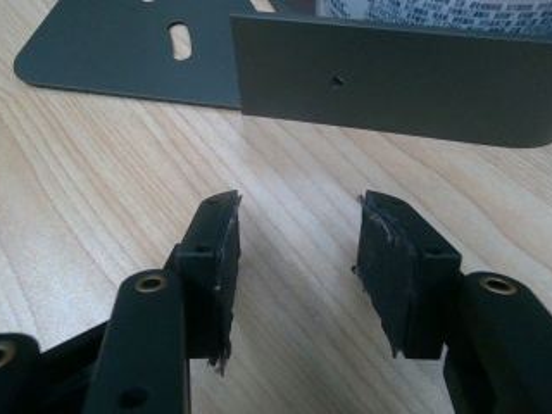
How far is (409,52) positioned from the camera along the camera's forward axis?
10.6 cm

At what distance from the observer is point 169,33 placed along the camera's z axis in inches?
6.36

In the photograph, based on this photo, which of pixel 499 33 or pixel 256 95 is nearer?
pixel 499 33

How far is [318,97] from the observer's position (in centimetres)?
12.6

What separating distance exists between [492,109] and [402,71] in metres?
0.033

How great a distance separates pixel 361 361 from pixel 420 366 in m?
0.015

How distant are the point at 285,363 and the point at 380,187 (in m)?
0.063

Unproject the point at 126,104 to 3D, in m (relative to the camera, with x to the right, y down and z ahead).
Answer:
(-0.058, -0.040, 0.144)

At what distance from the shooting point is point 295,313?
0.105m

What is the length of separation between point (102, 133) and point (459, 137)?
0.128 meters

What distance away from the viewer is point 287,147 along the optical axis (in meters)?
0.133

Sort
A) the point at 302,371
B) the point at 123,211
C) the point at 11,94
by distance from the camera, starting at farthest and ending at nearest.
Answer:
the point at 11,94 > the point at 123,211 > the point at 302,371

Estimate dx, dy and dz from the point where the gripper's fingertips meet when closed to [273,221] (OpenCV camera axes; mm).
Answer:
(-6, -2, 6)

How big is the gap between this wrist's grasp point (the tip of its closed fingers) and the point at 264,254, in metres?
0.012

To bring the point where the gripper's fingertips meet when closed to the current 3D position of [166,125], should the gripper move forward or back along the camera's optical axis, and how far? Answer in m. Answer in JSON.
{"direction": "forward", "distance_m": 0.026}

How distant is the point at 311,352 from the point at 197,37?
0.440ft

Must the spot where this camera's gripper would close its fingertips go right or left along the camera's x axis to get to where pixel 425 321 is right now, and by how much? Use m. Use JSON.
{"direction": "right", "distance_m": 0.023}

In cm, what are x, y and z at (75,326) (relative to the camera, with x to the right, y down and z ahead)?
(-5.7, 3.4, 10.3)

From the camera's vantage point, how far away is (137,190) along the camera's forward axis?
12.5cm

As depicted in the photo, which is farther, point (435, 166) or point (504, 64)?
point (435, 166)

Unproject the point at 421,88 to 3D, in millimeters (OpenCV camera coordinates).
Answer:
(45, -36, 116)

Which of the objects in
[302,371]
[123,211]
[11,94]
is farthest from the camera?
[11,94]

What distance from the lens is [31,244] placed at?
11.6 cm

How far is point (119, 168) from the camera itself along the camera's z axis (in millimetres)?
130

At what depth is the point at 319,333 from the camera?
10.2 cm

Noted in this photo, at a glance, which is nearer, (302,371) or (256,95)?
(302,371)

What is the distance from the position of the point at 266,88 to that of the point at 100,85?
70 millimetres
